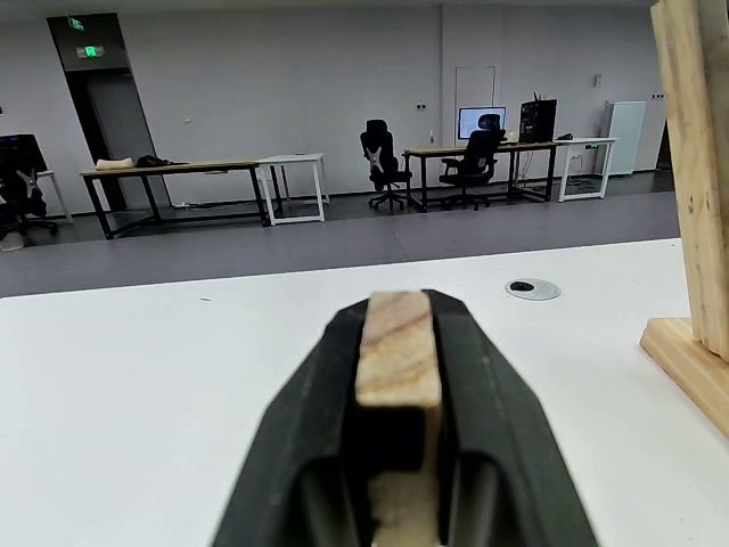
Camera-to-point at <653, 471> range?
1) 10.5 centimetres
2) 6.6 centimetres
3) 16.9 centimetres
3)
I'm trying to figure out if the point at <344, 345> or the point at <711, 276> is closer to the camera. Which?
1) the point at <711, 276>
2) the point at <344, 345>
2)
Which of the point at <599, 426> and the wooden crossbar at <395, 362> is at the greater distance from the camera?
1) the point at <599, 426>
2) the wooden crossbar at <395, 362>
1)
distance from the point at <653, 471> to the wooden crossbar at <395, 362>?
1) 7.6 centimetres
2) 11.8 centimetres
3) 28.5 centimetres
4) 18.3 centimetres
4)
